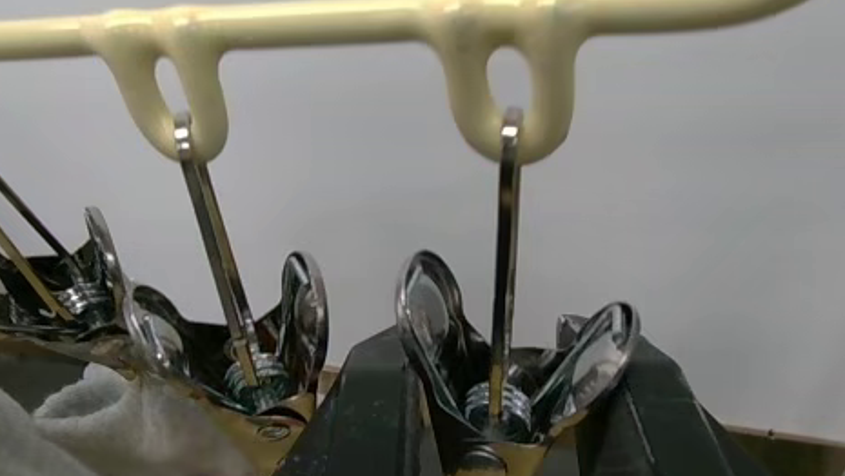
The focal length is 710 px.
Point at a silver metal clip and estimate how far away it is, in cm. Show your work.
Position in the image: (502, 400)
Opposite edges: (396, 299), (581, 419)
Apparent size = sqrt((581 - 396)**2 + (419 - 299)**2) = 221 px
Physical size ~ 2.6 cm
Distance from the camera = focal length * physical size / apparent size = 710 * 2.6 / 221 = 8.4 cm
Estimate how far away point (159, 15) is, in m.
0.089
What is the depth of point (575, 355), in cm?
8.4
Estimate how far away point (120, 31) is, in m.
0.090
